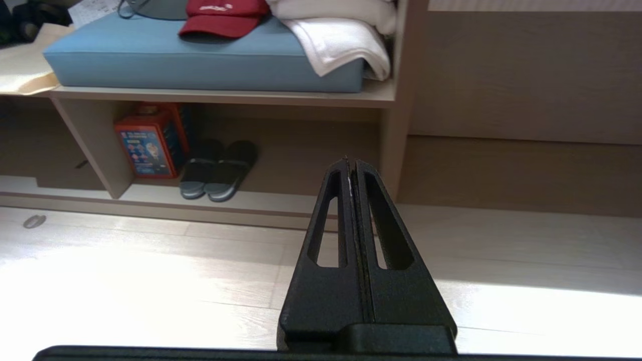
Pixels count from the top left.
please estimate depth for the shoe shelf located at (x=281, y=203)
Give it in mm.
Approximately 961 millimetres.
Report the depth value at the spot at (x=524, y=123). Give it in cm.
The camera is 121.7 centimetres from the spot at (x=524, y=123).
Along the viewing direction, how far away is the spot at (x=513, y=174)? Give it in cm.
Approximately 111.4 centimetres.
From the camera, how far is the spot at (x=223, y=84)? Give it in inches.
Looks like 28.2 inches.
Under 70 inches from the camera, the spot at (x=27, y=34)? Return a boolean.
true
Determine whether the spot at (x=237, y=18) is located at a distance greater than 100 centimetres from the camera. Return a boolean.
false
